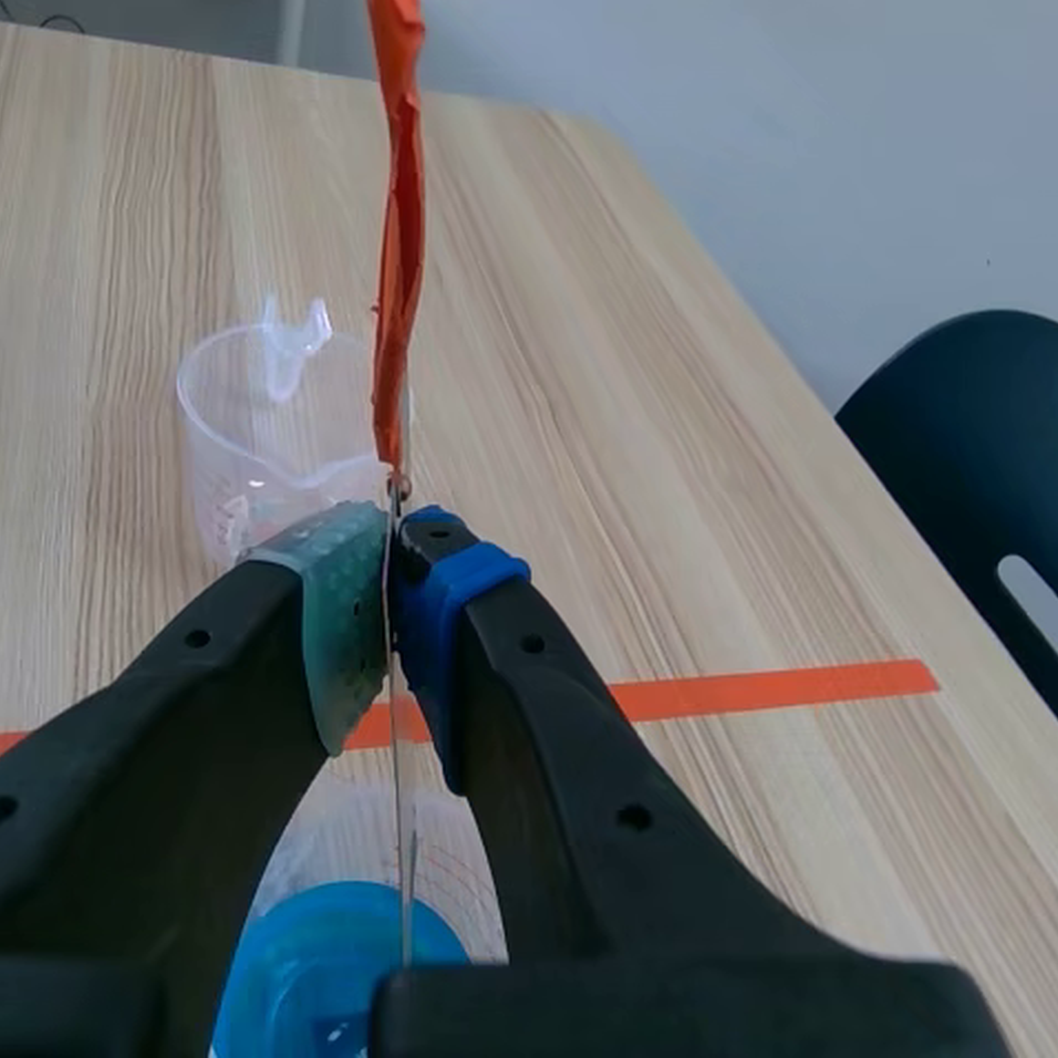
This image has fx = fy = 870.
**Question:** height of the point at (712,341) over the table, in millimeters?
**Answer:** It's 0 mm up.

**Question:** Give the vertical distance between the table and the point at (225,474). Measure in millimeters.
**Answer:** Its height is 70 mm.

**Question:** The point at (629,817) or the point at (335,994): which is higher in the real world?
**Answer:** The point at (629,817) is higher.

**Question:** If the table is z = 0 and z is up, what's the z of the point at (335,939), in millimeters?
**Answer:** It's 26 mm up.

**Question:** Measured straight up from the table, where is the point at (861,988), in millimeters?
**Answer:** It's 270 mm up.

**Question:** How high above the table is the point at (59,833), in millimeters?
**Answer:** It's 248 mm up.

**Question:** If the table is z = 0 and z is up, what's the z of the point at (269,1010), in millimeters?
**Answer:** It's 29 mm up.

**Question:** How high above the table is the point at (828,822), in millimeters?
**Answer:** It's 0 mm up.

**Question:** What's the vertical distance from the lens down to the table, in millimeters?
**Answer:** The camera is at 313 mm.

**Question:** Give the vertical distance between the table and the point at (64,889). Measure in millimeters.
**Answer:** It's 245 mm up.

